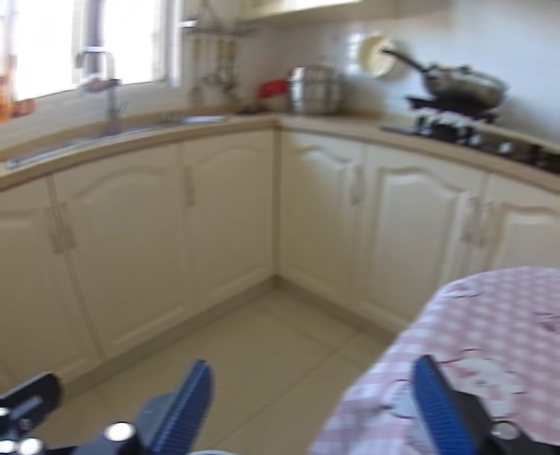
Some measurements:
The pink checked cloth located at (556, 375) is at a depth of 20.7 cm.
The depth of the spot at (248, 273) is 145.8 cm.
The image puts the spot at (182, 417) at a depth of 8.6 cm.
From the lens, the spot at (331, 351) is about 122.5 cm away.
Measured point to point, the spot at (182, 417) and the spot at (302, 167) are 125.8 cm apart.
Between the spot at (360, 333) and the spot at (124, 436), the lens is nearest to the spot at (124, 436).
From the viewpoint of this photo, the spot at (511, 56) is 105.6 cm away.
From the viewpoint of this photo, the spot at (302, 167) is 130.6 cm away.
